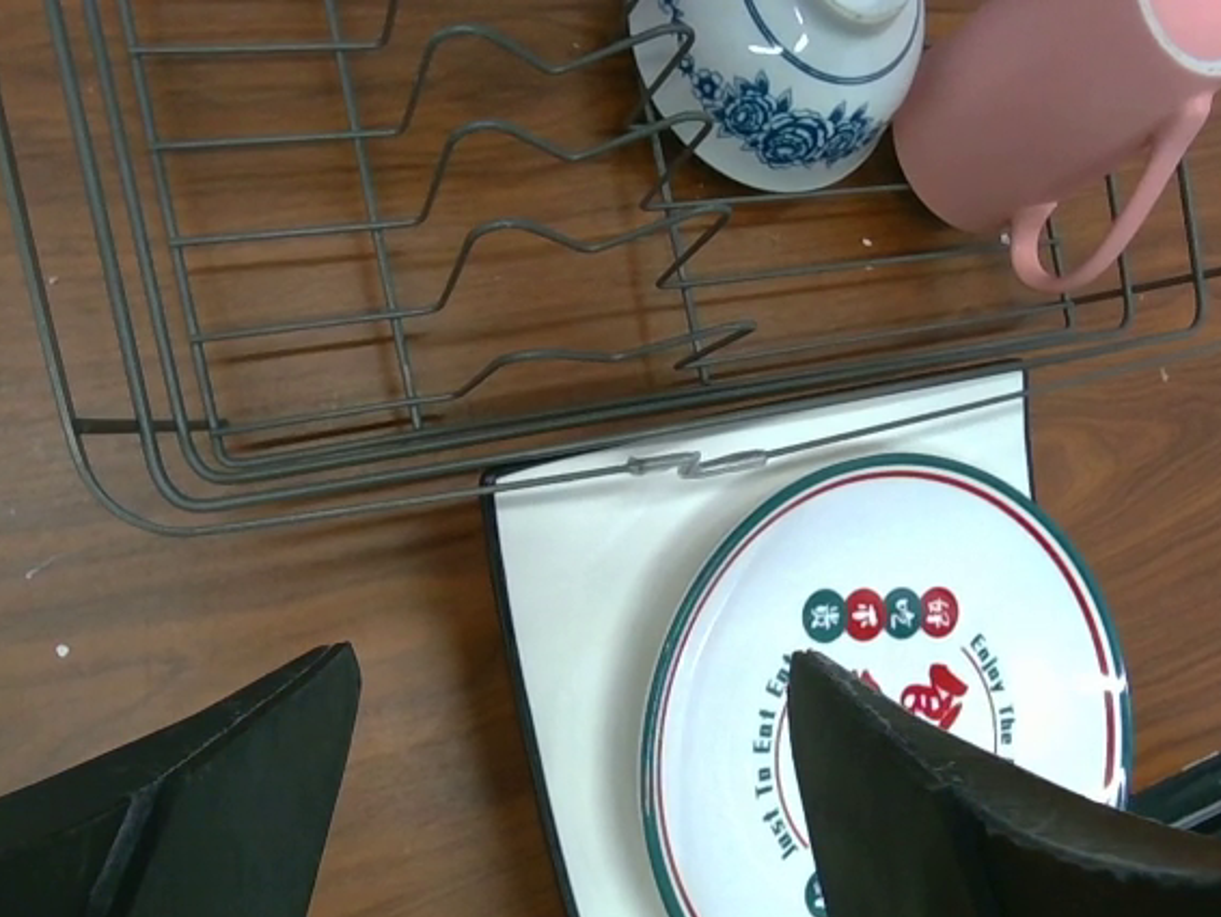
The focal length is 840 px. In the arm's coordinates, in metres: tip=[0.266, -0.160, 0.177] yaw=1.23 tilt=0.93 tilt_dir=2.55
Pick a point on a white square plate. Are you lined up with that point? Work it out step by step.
White square plate: at (583, 607)
Where the gripper would land if lowered vertically: (438, 610)
Error right in the picture: about 0.033 m
Error up in the picture: about 0.004 m
Picture right, in the arm's axes = (cos(yaw), sin(yaw)) = (cos(1.23), sin(1.23)) = (0.334, 0.942)
Picture up, in the arm's axes = (-sin(yaw), cos(yaw)) = (-0.942, 0.334)
Move = error right * picture right + error up * picture up = 0.033 * (0.334, 0.942) + 0.004 * (-0.942, 0.334) = (0.007, 0.032) m
New position = tip + move = (0.266, -0.160) + (0.007, 0.032) = (0.273, -0.128) m
Distance to move = sqrt(0.007^2 + 0.032^2) = 0.033 m
Lined up (within 0.02 m)? 0.033 >= 0.02, so no
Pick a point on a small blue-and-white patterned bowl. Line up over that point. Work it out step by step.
Small blue-and-white patterned bowl: at (786, 74)
Where the gripper would land if lowered vertically: (438, 610)
Error right in the picture: about 0.104 m
Error up in the picture: about 0.184 m
Picture right, in the arm's axes = (cos(yaw), sin(yaw)) = (cos(1.23), sin(1.23)) = (0.334, 0.942)
Picture up, in the arm's axes = (-sin(yaw), cos(yaw)) = (-0.942, 0.334)
Move = error right * picture right + error up * picture up = 0.104 * (0.334, 0.942) + 0.184 * (-0.942, 0.334) = (-0.139, 0.159) m
New position = tip + move = (0.266, -0.160) + (-0.139, 0.159) = (0.127, -0.001) m
Distance to move = sqrt((-0.139)^2 + 0.159^2) = 0.211 m
Lined up before the move (within 0.02 m)? 0.211 >= 0.02, so no
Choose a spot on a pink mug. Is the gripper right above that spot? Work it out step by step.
Pink mug: at (1032, 108)
Where the gripper would land if lowered vertically: (438, 610)
Error right in the picture: about 0.194 m
Error up in the picture: about 0.180 m
Picture right, in the arm's axes = (cos(yaw), sin(yaw)) = (cos(1.23), sin(1.23)) = (0.334, 0.942)
Picture up, in the arm's axes = (-sin(yaw), cos(yaw)) = (-0.942, 0.334)
Move = error right * picture right + error up * picture up = 0.194 * (0.334, 0.942) + 0.180 * (-0.942, 0.334) = (-0.105, 0.243) m
New position = tip + move = (0.266, -0.160) + (-0.105, 0.243) = (0.161, 0.083) m
Distance to move = sqrt((-0.105)^2 + 0.243^2) = 0.265 m
Lined up (within 0.02 m)? 0.265 >= 0.02, so no
